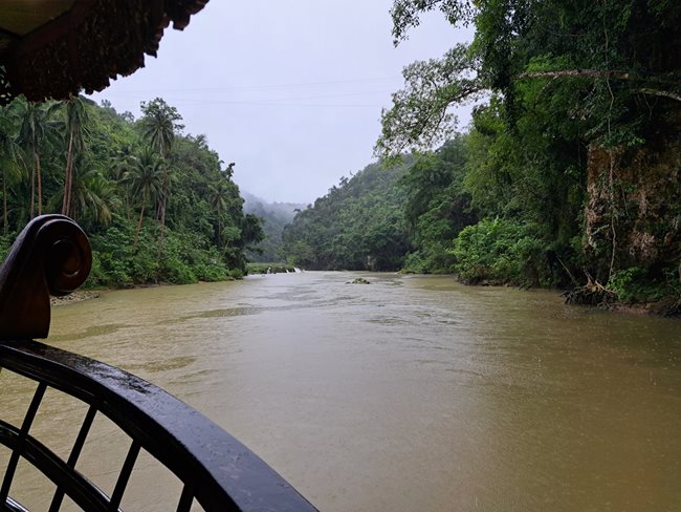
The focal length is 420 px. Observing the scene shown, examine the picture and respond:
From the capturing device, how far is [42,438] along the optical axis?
2.90m

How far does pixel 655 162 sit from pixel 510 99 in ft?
9.41

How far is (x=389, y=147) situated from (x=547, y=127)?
3.51m

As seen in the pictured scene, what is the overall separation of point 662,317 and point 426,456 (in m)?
7.19

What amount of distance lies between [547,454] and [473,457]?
1.50 feet

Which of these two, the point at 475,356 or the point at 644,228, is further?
the point at 644,228

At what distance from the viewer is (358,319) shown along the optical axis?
855cm

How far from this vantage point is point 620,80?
21.4 ft

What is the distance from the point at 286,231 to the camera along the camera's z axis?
6319 centimetres

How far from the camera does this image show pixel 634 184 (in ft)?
25.9

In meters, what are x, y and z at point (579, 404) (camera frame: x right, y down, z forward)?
(1.97, 1.22, 3.43)

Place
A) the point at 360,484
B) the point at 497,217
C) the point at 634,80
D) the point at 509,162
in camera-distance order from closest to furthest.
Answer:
the point at 360,484
the point at 634,80
the point at 509,162
the point at 497,217

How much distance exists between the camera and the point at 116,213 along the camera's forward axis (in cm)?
2416

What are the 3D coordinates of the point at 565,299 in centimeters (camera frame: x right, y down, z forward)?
(571, 110, 1062)

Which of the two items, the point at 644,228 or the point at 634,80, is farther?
the point at 644,228

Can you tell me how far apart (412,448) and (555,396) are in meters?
1.68

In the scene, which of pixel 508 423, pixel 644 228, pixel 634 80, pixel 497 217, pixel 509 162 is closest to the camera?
pixel 508 423

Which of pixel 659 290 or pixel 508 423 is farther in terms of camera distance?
pixel 659 290

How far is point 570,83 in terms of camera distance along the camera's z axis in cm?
699

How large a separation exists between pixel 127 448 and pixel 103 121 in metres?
39.1

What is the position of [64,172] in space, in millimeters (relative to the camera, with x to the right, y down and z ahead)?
(-13936, -4205, 21094)

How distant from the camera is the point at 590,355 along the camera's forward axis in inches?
199

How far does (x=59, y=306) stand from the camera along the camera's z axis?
11844mm
